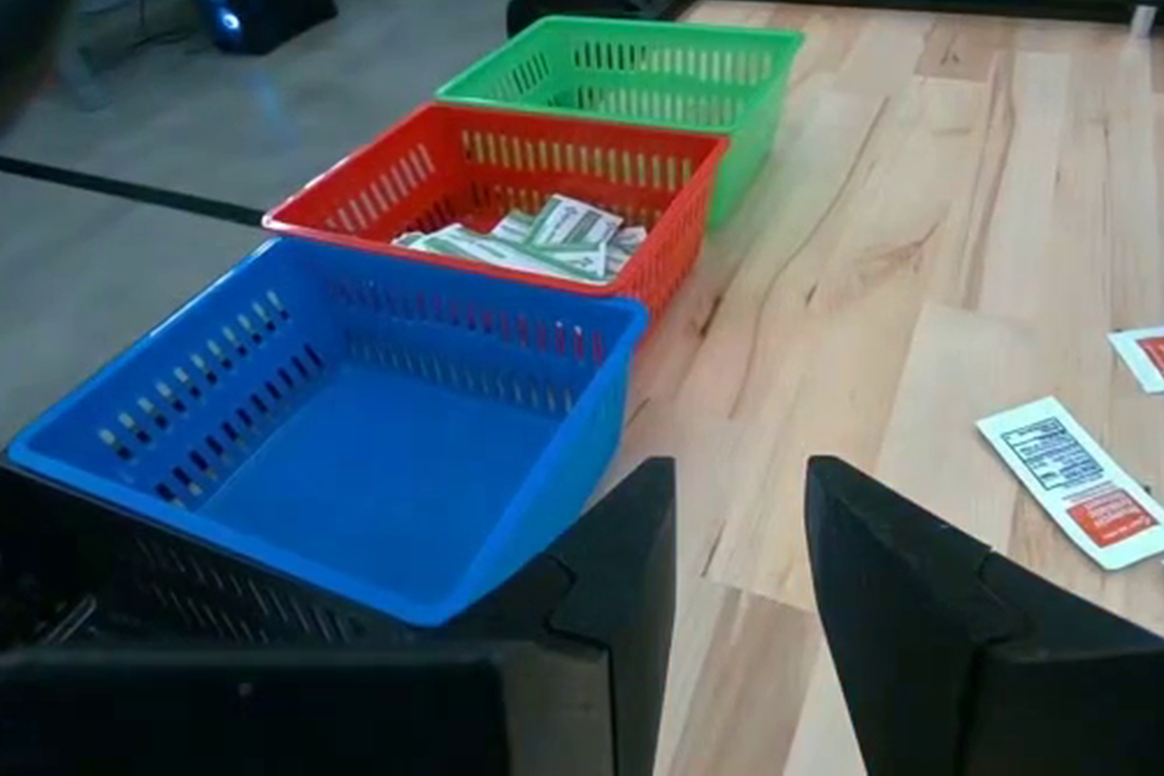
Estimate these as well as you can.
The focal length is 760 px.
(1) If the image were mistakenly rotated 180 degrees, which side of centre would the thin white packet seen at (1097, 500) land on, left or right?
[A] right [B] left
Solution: [B]
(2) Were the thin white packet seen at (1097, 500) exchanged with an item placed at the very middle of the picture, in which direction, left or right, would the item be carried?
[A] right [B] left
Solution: [A]
